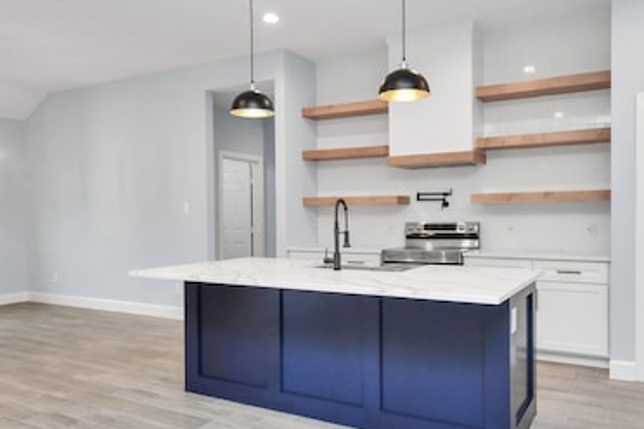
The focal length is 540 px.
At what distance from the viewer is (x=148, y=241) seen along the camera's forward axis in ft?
21.4

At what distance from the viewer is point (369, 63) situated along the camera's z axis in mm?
5653

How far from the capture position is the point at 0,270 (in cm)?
755

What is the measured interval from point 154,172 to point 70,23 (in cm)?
199

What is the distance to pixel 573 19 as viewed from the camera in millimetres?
4580

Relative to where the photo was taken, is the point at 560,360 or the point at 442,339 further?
the point at 560,360

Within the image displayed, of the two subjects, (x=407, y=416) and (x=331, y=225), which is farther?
(x=331, y=225)

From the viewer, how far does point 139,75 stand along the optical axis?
655 cm

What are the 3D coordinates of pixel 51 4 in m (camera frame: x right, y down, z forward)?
(-2.14, -1.67, 4.41)

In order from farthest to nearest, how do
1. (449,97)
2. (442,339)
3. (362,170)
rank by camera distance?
1. (362,170)
2. (449,97)
3. (442,339)

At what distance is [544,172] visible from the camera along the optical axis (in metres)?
4.76

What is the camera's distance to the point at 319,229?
5.97 m

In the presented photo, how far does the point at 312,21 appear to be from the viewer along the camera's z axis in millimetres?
4722

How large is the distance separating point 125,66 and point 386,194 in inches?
129

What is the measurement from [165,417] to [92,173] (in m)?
4.52

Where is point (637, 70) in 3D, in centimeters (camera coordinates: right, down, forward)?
(219, -100, 366)

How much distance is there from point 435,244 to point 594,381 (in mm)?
1851

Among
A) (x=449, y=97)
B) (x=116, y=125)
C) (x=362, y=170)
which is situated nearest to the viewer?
(x=449, y=97)

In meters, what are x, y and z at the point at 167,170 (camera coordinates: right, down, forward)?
(-1.76, -0.51, 6.32)

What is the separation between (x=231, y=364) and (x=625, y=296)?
275cm

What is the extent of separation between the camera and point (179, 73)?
6.24 m

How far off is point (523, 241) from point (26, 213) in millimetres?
6603

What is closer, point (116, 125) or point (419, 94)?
point (419, 94)
